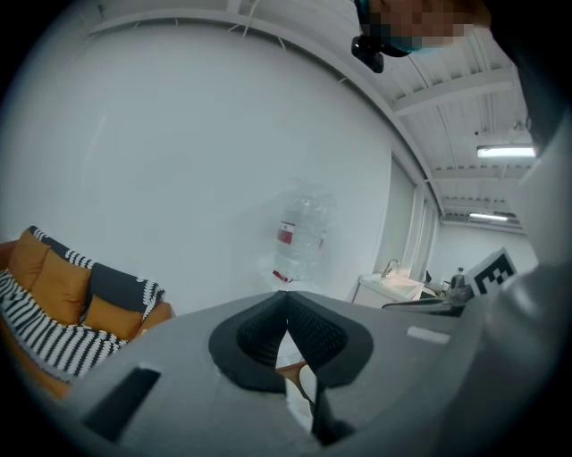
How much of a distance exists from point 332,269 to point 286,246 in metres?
0.627

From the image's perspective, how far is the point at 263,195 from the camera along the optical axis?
0.776 meters

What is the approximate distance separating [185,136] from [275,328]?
926 mm

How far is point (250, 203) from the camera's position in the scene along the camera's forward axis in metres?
0.753

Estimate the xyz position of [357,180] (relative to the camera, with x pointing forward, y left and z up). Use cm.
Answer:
(110.2, -63.5, 41.5)

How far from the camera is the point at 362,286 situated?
4.037ft

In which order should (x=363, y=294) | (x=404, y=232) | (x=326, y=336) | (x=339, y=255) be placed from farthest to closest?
(x=404, y=232) → (x=363, y=294) → (x=339, y=255) → (x=326, y=336)

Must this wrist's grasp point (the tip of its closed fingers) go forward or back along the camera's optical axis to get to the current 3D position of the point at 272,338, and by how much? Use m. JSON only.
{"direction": "back", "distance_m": 0.025}

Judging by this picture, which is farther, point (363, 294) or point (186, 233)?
point (363, 294)

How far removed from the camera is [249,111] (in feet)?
2.218

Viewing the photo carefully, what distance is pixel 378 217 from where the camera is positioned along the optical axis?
52.06 inches

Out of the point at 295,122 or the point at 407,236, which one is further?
the point at 407,236

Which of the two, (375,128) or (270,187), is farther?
(375,128)

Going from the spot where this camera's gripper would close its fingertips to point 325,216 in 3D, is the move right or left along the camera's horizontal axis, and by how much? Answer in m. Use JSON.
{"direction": "right", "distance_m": 0.193}

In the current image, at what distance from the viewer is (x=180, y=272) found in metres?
0.631

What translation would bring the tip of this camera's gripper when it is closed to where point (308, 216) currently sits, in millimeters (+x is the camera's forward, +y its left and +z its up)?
(533, -99, 103)

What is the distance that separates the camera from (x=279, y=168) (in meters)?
0.796

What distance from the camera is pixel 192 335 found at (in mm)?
49

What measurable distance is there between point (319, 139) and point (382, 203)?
1.025 meters

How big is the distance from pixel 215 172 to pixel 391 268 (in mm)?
2093

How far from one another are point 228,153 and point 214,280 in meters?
0.736

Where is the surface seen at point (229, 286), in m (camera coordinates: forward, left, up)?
(0.751, 0.350, -0.371)

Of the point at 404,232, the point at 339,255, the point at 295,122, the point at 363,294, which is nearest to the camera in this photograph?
the point at 295,122

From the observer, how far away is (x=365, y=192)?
1.174 m

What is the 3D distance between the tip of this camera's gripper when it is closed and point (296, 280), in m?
0.644

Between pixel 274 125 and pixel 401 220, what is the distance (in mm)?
2582

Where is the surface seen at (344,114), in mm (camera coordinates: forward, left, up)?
(984, -539, 1043)
